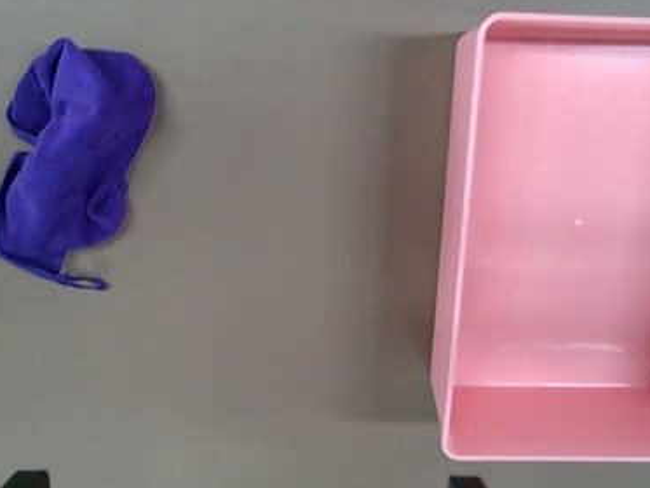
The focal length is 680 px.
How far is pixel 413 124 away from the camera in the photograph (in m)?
0.539

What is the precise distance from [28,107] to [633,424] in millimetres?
542

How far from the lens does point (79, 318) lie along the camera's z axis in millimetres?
575

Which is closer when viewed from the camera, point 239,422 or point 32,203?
point 32,203

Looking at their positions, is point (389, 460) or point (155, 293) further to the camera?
point (389, 460)

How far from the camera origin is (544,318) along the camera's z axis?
58.8 cm

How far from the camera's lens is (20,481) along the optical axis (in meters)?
0.138

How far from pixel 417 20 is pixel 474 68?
10.4cm

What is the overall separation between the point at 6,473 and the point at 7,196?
282 mm

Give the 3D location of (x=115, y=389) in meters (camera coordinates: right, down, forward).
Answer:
(-0.187, 0.130, 0.595)

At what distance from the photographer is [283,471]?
2.048 ft

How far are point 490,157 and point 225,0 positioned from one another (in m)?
0.241

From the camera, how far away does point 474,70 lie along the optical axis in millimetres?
435

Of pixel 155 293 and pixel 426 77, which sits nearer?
pixel 426 77

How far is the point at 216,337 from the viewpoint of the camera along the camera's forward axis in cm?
58.5

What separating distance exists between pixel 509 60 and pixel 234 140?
0.734 feet

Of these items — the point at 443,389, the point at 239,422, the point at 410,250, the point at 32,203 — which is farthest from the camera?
the point at 239,422

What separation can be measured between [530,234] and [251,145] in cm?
24.2

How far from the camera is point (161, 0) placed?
19.93 inches

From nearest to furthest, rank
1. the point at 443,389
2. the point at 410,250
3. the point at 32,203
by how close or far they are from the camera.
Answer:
the point at 32,203
the point at 443,389
the point at 410,250

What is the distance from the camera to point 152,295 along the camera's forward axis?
1.876 feet

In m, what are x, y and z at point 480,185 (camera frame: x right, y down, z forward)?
(0.126, -0.047, 0.553)

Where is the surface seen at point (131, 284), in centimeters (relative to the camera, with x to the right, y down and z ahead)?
(-16.5, 3.5, 56.9)
